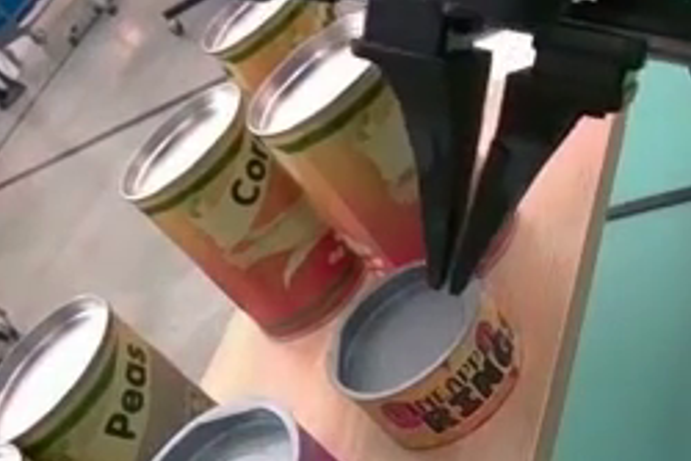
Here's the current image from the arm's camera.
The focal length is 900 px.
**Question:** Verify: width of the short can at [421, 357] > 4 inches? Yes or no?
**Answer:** no

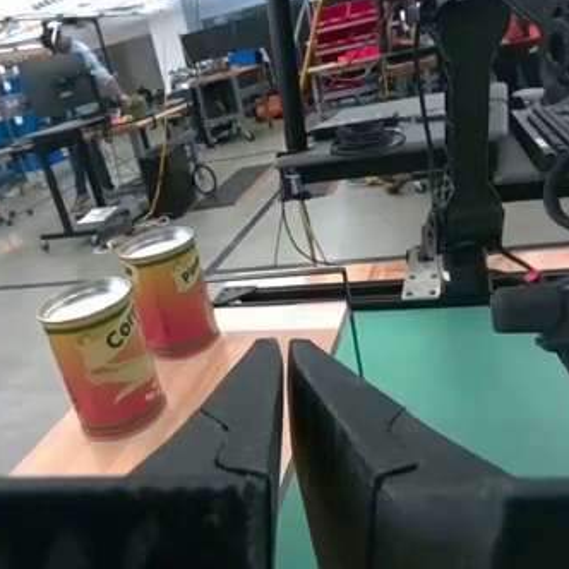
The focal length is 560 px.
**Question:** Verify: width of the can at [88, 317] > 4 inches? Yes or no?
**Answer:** no

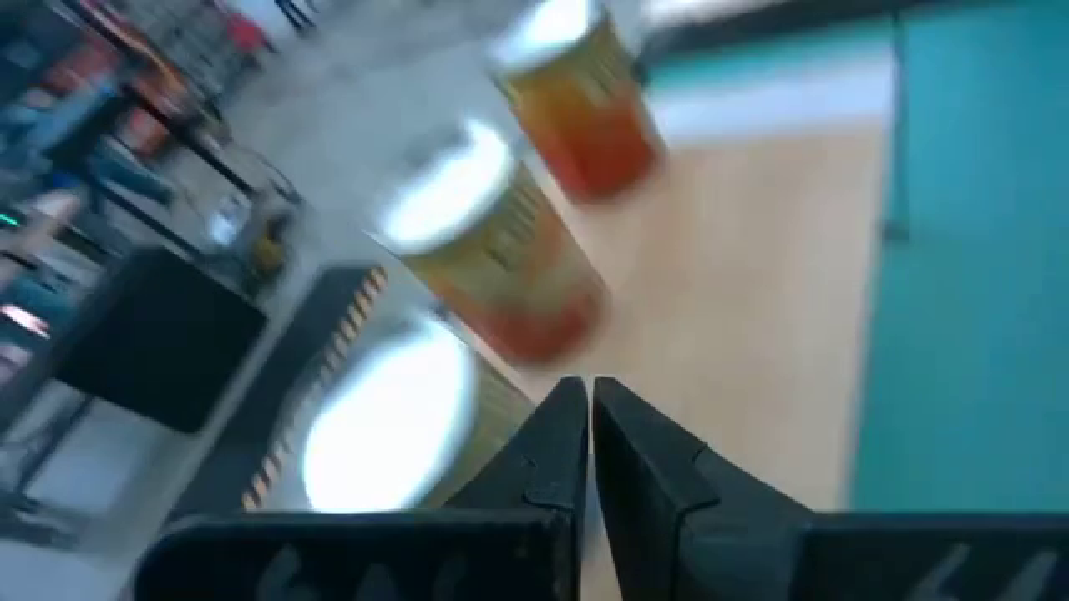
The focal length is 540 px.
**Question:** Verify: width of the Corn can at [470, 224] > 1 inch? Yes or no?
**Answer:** yes

